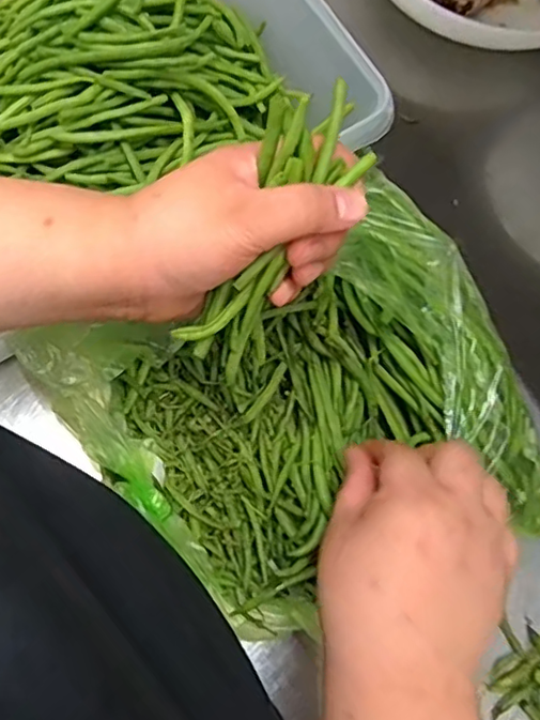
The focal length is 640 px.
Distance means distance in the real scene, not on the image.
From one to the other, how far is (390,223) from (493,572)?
202 millimetres

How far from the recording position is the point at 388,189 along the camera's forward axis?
1.385 ft

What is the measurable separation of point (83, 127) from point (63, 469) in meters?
0.209

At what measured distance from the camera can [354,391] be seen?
1.342ft

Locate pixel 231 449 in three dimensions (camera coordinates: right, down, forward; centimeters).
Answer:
(-2.5, 5.2, 38.3)

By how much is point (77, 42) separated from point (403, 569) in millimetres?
336

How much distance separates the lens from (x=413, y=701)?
0.914 feet

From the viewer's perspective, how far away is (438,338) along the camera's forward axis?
0.380 metres

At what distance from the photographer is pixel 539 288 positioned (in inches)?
29.51

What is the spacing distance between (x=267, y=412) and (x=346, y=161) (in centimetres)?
17.0

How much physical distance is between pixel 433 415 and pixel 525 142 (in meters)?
0.329

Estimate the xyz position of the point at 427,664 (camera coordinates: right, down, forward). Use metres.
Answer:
(0.062, 0.124, 0.285)

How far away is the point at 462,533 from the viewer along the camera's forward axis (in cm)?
30.9

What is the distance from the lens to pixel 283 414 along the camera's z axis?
0.400m

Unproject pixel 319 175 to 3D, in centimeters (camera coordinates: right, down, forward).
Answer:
(2.0, -8.1, 28.3)

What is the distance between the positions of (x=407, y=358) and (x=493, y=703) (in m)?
0.218

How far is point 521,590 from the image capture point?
448 millimetres

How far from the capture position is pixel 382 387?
0.415 m
